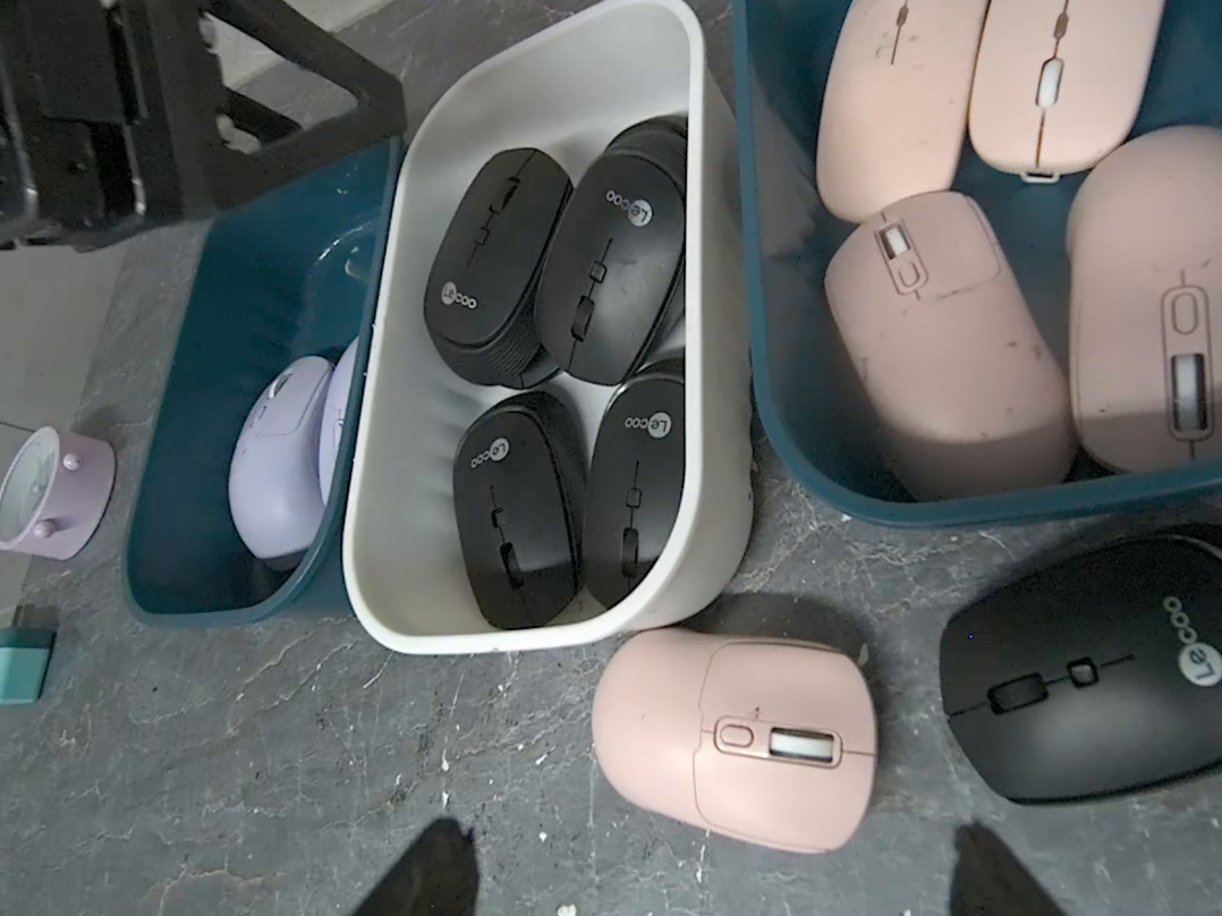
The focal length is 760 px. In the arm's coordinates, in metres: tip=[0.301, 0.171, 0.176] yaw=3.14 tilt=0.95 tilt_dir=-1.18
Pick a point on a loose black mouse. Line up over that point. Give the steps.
Loose black mouse: pixel (1143, 667)
Spot straight below the gripper: (979, 802)
Gap right in the picture ~ 0.050 m
Gap up in the picture ~ 0.032 m
Picture right, in the arm's axes = (cos(yaw), sin(yaw)) = (cos(3.14), sin(3.14)) = (-1.000, 0.002)
Picture up, in the arm's axes = (-sin(yaw), cos(yaw)) = (-0.002, -1.000)
Move = gap right * picture right + gap up * picture up = 0.050 * (-1.000, 0.002) + 0.032 * (-0.002, -1.000) = (-0.050, -0.032) m
Goal = tip + move = (0.301, 0.171) + (-0.050, -0.032) = (0.251, 0.139) m
Length of the move = sqrt((-0.050)**2 + (-0.032)**2) = 0.059 m
Lined up before the move (within 0.02 m)? 0.059 >= 0.02, so no
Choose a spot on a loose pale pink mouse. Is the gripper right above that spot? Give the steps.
Loose pale pink mouse: pixel (738, 738)
Spot straight below the gripper: (979, 802)
Gap right in the picture ~ -0.064 m
Gap up in the picture ~ 0.017 m
Picture right, in the arm's axes = (cos(yaw), sin(yaw)) = (cos(3.14), sin(3.14)) = (-1.000, 0.002)
Picture up, in the arm's axes = (-sin(yaw), cos(yaw)) = (-0.002, -1.000)
Move = gap right * picture right + gap up * picture up = -0.064 * (-1.000, 0.002) + 0.017 * (-0.002, -1.000) = (0.064, -0.017) m
Goal = tip + move = (0.301, 0.171) + (0.064, -0.017) = (0.365, 0.154) m
Length of the move = sqrt(0.064**2 + (-0.017)**2) = 0.066 m
Lined up (within 0.02 m)? 0.066 >= 0.02, so no
